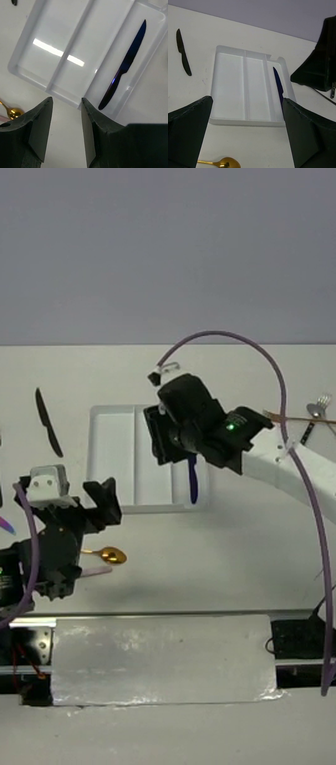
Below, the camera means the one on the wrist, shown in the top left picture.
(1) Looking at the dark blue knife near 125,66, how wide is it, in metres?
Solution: Approx. 0.02m.
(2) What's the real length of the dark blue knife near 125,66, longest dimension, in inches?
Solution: Approx. 8in.
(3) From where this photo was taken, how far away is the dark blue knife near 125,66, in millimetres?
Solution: Approx. 301mm.
